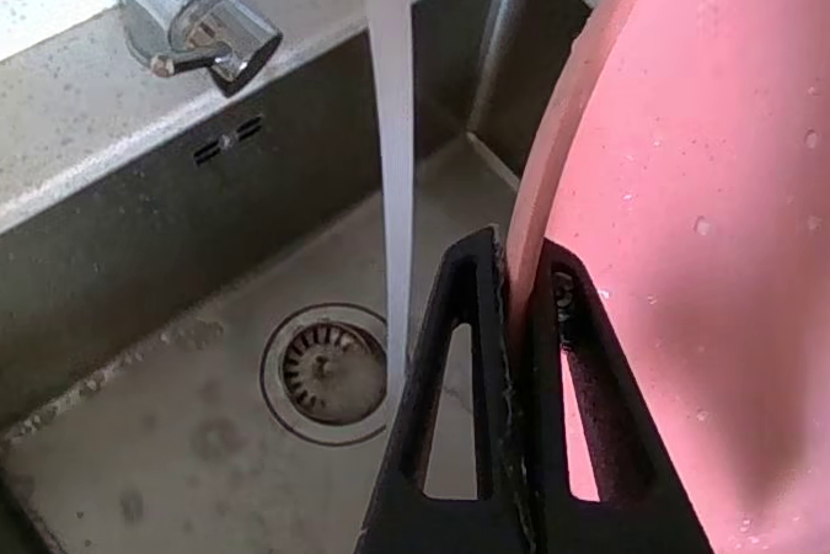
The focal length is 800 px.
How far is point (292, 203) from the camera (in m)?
0.621
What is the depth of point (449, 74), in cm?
63.8
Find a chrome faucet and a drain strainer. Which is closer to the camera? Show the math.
Chrome faucet: pixel (194, 30), depth ≈ 40.4 cm
Drain strainer: pixel (320, 368), depth ≈ 63.8 cm
Depths: 40.4 < 63.8
Closer: chrome faucet
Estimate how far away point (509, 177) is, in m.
0.741
